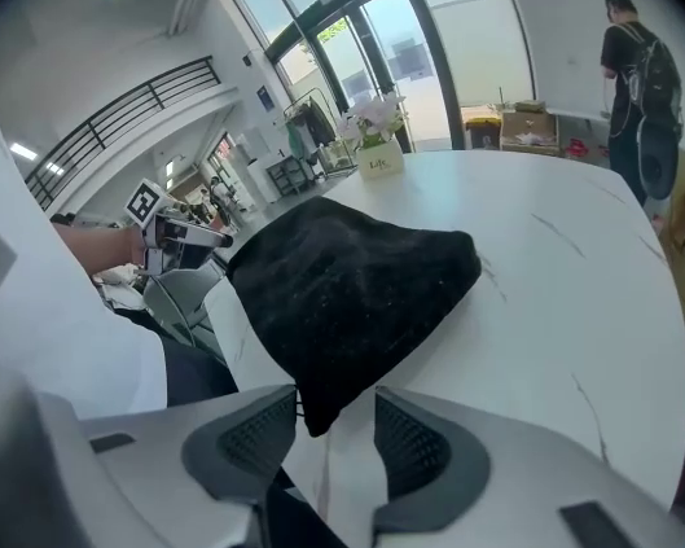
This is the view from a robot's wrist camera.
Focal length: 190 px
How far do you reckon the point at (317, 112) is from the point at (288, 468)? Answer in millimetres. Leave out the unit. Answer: 3555
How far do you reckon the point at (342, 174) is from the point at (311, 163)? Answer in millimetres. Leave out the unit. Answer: 628
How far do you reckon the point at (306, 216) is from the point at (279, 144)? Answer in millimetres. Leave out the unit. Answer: 4300
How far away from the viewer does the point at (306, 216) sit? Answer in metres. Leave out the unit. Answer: 0.281
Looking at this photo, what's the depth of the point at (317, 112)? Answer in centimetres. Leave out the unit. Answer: 251.5
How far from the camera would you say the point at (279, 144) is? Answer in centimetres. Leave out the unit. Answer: 352.1
